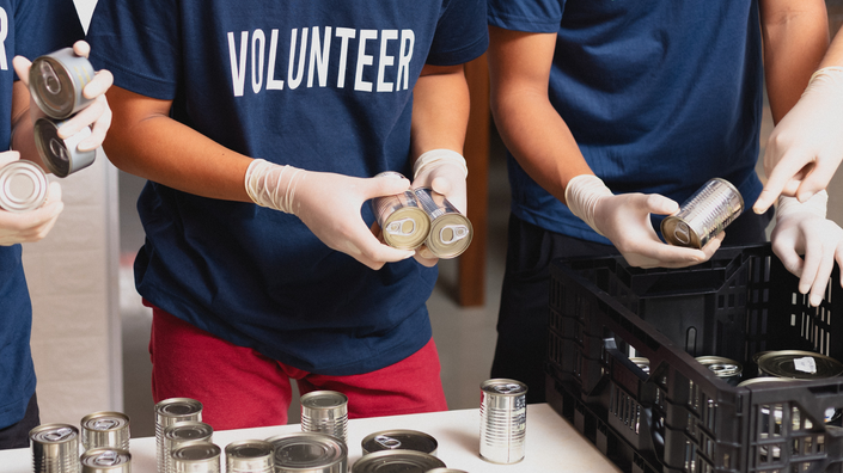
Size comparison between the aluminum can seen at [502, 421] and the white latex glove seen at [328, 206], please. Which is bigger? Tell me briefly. The white latex glove is the larger one.
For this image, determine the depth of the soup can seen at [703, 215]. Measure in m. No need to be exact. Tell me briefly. Depth: 1.5 meters.
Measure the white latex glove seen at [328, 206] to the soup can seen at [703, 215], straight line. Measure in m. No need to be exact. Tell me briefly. About 0.4 meters, straight-line.
